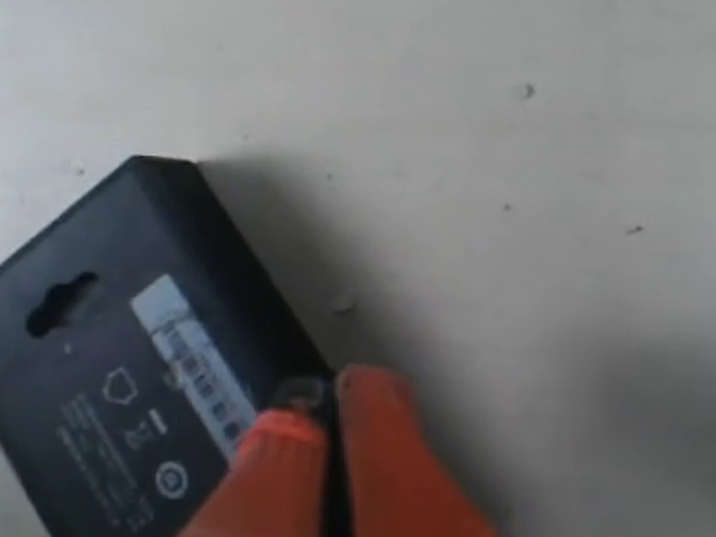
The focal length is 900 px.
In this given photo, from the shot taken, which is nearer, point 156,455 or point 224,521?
point 224,521

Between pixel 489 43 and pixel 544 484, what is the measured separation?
0.078 metres

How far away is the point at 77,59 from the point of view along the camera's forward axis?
7.18 inches

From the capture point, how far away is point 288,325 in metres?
0.164

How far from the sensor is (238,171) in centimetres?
17.3

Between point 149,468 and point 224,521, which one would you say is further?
point 149,468

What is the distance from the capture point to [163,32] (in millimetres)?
177

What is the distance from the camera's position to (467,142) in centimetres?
16.1

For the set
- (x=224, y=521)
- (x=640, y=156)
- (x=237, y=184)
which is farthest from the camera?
(x=237, y=184)

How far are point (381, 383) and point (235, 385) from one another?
42 millimetres

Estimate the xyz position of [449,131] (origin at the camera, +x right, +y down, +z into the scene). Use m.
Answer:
(0.017, -0.025, 0.162)

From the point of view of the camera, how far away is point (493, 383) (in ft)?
0.531

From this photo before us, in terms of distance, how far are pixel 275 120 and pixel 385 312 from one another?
1.66 inches

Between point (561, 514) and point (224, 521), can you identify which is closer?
point (224, 521)

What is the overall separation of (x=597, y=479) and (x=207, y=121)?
0.097 metres

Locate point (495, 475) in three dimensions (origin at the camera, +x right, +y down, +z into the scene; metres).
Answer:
(0.024, 0.036, 0.163)

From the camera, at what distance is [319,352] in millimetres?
170

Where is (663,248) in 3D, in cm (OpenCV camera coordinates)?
(5.1, -0.4, 15.3)

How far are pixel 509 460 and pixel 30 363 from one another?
86 millimetres

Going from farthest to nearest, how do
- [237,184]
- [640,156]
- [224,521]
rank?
1. [237,184]
2. [640,156]
3. [224,521]

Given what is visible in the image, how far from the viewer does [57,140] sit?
184mm

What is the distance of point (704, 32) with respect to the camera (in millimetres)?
149

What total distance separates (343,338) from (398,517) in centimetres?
8.6
